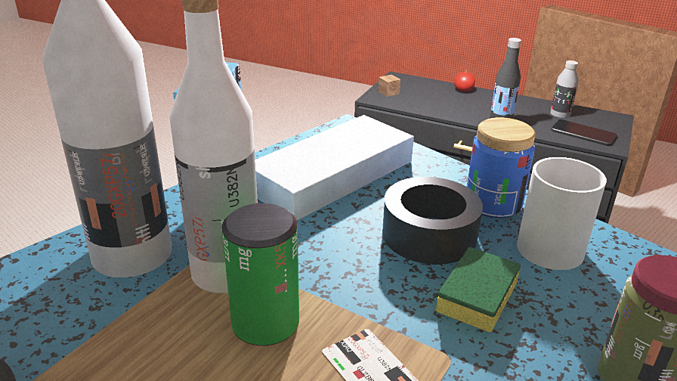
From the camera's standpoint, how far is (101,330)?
586mm

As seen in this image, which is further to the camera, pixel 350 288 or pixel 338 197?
pixel 338 197

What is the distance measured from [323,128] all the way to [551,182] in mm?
393

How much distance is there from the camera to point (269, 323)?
1.818 ft

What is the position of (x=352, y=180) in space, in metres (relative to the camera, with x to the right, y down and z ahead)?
(0.018, -0.013, 0.800)

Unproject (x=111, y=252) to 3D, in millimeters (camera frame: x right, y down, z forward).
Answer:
(-237, 64, 636)

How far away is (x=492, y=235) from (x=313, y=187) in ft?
0.734

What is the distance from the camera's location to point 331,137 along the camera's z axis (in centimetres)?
85.5

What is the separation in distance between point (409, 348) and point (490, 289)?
10.5 cm

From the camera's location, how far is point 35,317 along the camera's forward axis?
1.967 feet

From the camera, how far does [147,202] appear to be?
0.626 meters

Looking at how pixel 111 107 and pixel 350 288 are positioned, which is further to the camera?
pixel 350 288

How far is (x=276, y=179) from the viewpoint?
2.471ft

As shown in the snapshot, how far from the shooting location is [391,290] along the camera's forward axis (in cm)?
64.4

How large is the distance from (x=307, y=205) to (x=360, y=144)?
0.134 meters

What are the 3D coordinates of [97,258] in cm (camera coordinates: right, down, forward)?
(-25.7, 7.2, 64.8)

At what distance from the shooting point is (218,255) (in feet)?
1.999

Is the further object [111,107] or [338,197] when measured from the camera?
[338,197]

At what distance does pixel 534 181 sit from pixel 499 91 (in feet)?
3.144

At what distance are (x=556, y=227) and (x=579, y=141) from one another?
992 mm

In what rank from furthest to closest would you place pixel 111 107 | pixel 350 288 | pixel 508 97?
pixel 508 97
pixel 350 288
pixel 111 107

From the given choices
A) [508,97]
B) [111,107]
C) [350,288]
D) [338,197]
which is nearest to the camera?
[111,107]

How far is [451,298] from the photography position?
59.7 centimetres
